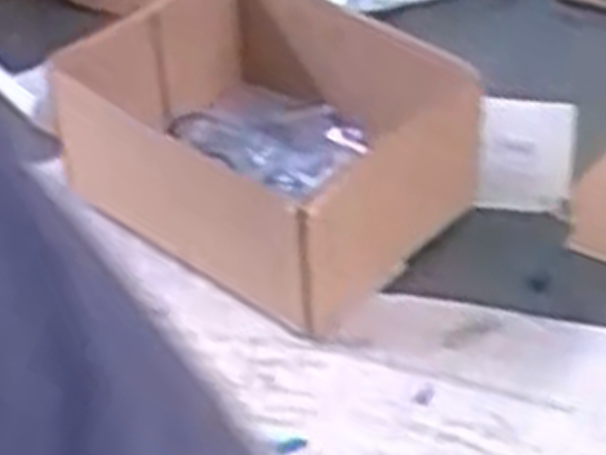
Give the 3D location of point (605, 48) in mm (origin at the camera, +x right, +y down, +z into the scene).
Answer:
(199, -118, 928)

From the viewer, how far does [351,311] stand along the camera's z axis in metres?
0.74

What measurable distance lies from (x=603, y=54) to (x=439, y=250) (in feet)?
0.74

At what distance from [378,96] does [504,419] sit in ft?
0.68

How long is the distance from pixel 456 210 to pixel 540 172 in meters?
0.08

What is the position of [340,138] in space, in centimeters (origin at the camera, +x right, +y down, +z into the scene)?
(2.2, -5.2, 82.7)

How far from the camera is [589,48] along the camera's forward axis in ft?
3.03

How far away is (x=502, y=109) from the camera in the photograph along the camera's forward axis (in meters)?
0.87

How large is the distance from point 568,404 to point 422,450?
7.6 cm

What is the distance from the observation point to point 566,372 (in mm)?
705

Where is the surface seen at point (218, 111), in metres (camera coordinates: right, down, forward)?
(-0.049, -0.069, 0.852)

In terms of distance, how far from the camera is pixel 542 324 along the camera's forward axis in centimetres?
74.0

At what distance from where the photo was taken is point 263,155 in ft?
2.73

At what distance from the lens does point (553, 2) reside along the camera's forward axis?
0.94m

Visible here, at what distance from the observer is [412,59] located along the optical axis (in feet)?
2.52

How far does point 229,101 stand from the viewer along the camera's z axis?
2.807ft
